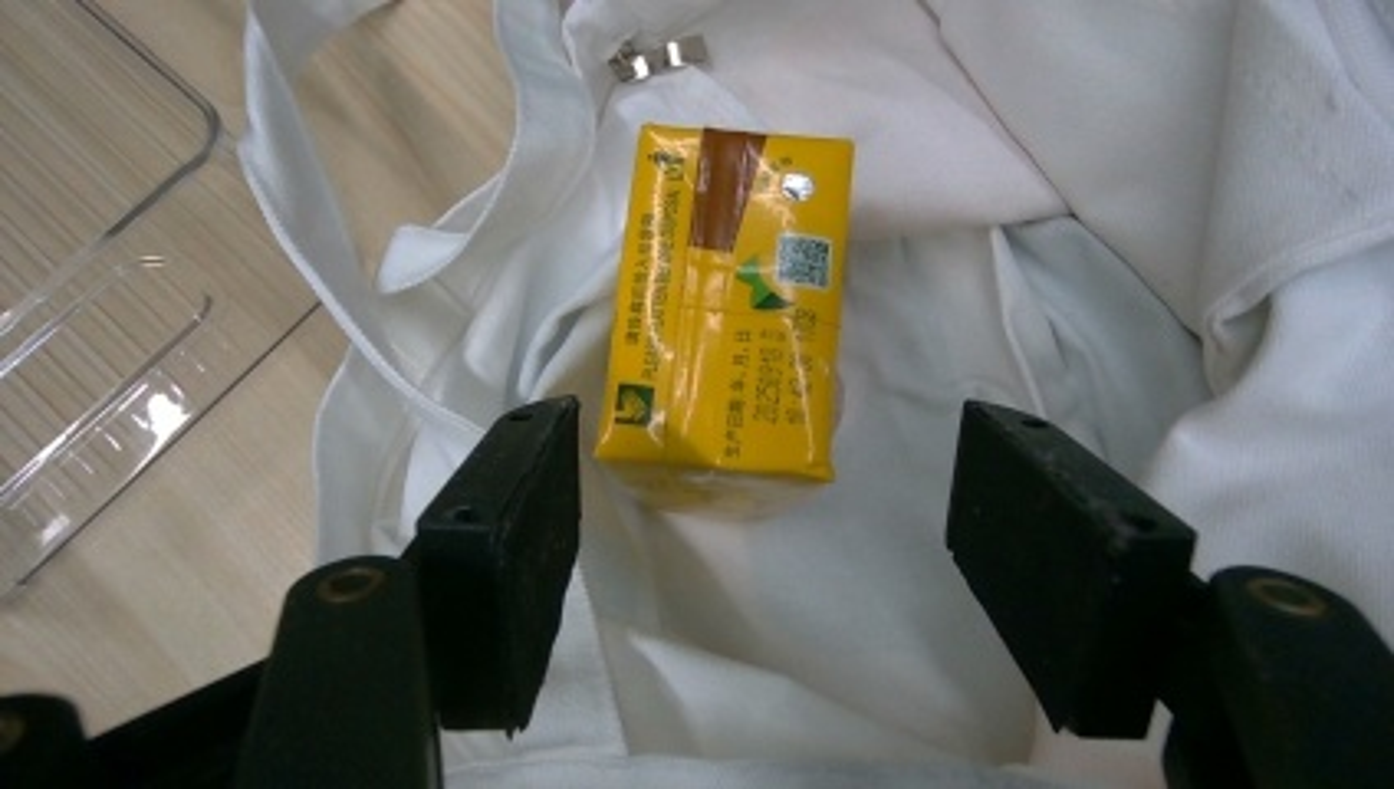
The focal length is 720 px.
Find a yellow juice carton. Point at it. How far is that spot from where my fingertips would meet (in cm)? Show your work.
Where the fingertips would meet: pixel (752, 436), depth ≈ 11.2 cm
Yellow juice carton: pixel (718, 415), depth ≈ 12.0 cm
Forward = object depth - fingertip depth = 12.0 - 11.2 = 0.8 cm
Right of the fingertips ≈ -0.5 cm
Down from the fingertips ≈ -0.3 cm
Total distance = sqrt(forward^2 + right^2 + down^2) = sqrt(0.8^2 + (-0.5)^2 + (-0.3)^2) = 1.0 cm
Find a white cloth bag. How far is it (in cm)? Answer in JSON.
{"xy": [1119, 271], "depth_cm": 20.3}
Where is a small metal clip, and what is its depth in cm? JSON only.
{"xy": [636, 64], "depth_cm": 23.8}
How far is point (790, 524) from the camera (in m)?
0.22
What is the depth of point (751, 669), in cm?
16.4
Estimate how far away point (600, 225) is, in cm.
21.8
